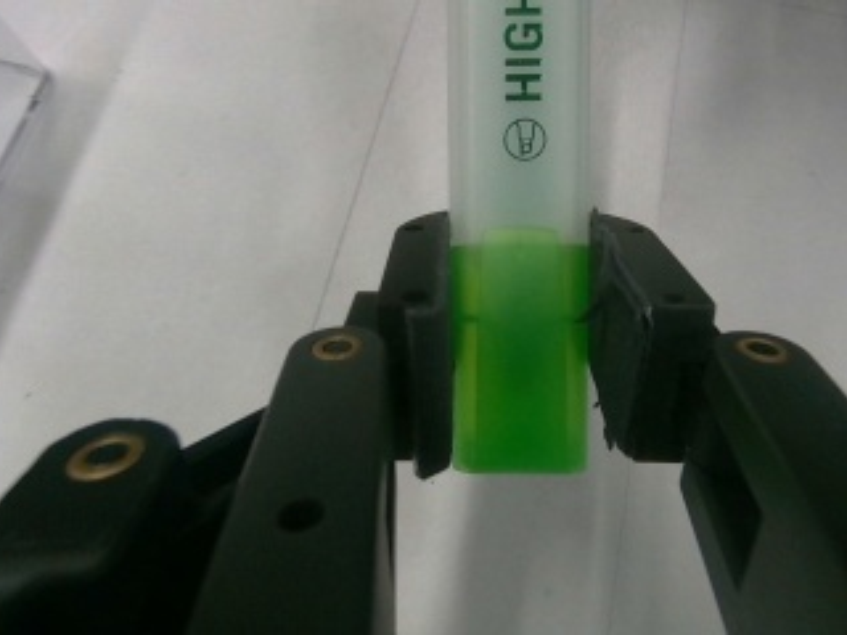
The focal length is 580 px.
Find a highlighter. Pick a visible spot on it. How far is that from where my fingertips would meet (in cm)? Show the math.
Where the fingertips would meet: at (504, 292), depth ≈ 10.8 cm
Highlighter: at (522, 199), depth ≈ 8.9 cm
Forward = object depth - fingertip depth = 8.9 - 10.8 = -1.9 cm
Right of the fingertips ≈ 0.2 cm
Down from the fingertips ≈ -1.4 cm
Straight-line distance = √(forward² + right² + down²) = √((-1.9)² + 0.2² + (-1.4)²) = 2.4 cm
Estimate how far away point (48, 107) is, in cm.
18.1
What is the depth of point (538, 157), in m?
0.088
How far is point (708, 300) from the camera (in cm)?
8.0
